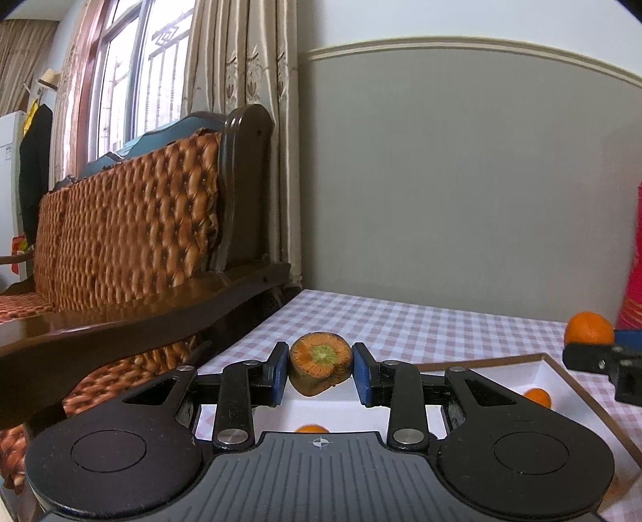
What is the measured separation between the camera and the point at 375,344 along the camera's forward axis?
0.418 meters

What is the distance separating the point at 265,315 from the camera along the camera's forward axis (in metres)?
0.580

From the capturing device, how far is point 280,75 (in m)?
0.539

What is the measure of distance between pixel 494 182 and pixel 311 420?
1.660 ft

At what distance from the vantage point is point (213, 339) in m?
0.508

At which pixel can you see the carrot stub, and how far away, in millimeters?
[321, 367], 131 millimeters

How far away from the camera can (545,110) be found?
0.386 meters

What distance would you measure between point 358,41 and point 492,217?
1.526 feet

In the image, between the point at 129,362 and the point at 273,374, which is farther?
the point at 129,362

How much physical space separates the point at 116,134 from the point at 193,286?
1.497 metres

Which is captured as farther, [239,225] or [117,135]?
[117,135]

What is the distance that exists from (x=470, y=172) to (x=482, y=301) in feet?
0.842

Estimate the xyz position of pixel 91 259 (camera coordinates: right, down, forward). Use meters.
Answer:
(-0.690, -0.053, 0.709)

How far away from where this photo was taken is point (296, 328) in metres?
0.466

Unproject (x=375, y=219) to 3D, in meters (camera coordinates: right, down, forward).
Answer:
(0.112, -0.117, 0.598)

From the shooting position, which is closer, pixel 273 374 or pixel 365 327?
pixel 273 374

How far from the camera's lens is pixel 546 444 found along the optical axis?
0.046m

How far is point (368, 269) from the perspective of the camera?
2.070ft
